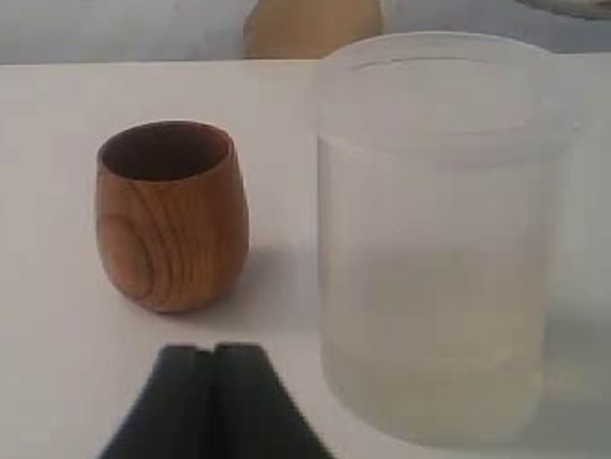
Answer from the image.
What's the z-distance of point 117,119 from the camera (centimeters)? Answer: Approximately 61.9 cm.
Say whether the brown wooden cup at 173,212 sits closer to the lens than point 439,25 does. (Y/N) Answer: Y.
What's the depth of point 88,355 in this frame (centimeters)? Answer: 42.1 cm.
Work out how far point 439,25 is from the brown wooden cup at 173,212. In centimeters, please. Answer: About 38.9 cm.
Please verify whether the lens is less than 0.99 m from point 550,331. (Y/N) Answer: Y.
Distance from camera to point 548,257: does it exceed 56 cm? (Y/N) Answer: N.
